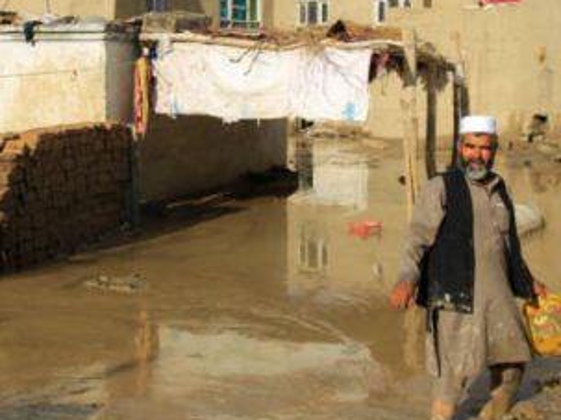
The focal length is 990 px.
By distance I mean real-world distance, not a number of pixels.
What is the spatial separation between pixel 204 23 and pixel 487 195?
8286mm

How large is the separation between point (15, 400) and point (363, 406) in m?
2.16

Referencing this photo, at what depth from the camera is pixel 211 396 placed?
21.2 ft

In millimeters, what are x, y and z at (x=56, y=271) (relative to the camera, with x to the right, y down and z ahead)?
(-2299, 619, 10406)

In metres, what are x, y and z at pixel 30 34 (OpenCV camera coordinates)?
(-3.10, -2.19, 12.35)

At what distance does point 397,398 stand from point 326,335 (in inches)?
67.2

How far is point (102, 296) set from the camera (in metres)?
9.32

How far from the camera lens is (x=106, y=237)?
40.3ft

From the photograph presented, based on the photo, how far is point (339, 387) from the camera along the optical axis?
22.1 ft

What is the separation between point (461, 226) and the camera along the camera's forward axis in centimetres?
541

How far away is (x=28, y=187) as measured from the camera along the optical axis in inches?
414

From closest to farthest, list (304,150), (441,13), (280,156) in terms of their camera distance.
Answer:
(280,156), (304,150), (441,13)

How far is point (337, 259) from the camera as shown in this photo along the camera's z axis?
11.4 meters

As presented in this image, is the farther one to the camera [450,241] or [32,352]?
[32,352]

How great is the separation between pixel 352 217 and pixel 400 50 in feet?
12.9

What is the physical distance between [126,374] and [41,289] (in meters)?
2.90

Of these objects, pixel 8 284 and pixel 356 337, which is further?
pixel 8 284

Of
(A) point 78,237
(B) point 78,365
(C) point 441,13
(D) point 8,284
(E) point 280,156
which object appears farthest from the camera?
(C) point 441,13

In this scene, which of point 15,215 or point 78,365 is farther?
point 15,215

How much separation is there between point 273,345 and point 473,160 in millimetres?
2920

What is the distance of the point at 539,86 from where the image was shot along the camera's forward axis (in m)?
24.3

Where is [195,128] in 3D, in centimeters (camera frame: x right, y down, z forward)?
(-129, -125, 1516)

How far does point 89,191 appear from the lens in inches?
465
